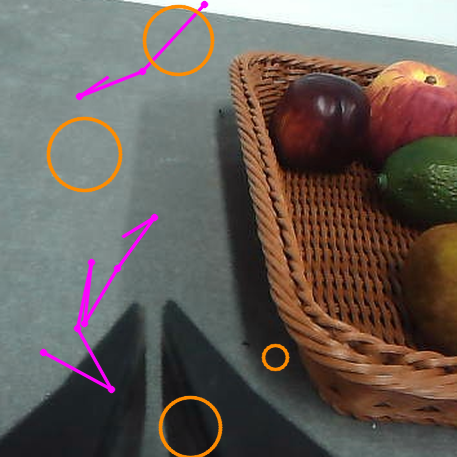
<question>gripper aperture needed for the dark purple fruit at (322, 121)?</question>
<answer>6.1 cm.</answer>
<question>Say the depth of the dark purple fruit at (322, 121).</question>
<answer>36.8 cm.</answer>
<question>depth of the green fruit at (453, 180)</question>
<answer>33.1 cm.</answer>
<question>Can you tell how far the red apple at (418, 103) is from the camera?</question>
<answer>37.0 cm.</answer>
